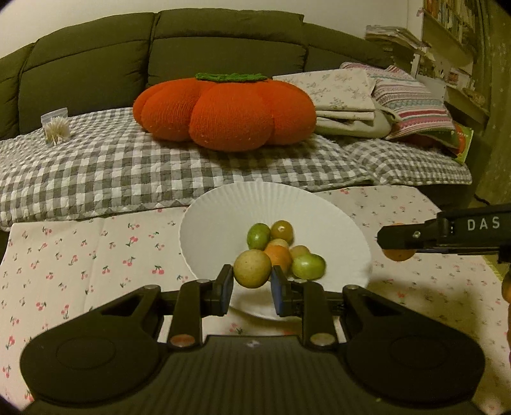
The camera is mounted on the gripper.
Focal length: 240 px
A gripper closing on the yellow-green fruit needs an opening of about 23 millimetres.
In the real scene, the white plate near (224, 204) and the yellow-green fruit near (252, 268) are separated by 166 millimetres, point to point.
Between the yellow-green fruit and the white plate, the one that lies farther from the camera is the white plate.
